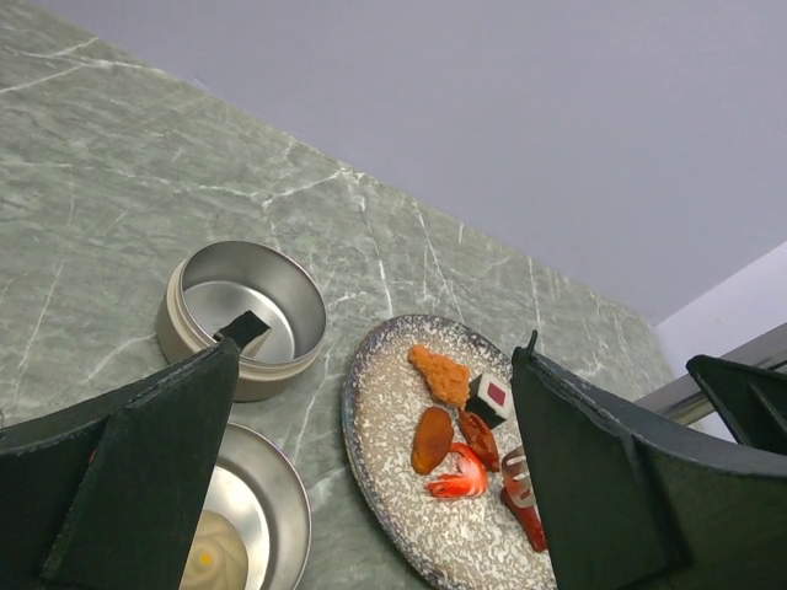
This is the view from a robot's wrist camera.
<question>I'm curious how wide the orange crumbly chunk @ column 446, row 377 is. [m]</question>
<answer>Maybe 0.034 meters.</answer>
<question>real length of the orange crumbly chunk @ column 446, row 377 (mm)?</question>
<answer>That's around 60 millimeters.</answer>
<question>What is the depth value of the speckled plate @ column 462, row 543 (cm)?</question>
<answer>37.0 centimeters or so.</answer>
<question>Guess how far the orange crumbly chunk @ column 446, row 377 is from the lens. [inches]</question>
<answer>The depth is 17.4 inches.</answer>
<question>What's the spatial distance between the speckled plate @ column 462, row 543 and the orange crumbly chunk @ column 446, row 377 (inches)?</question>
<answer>They're about 5.4 inches apart.</answer>
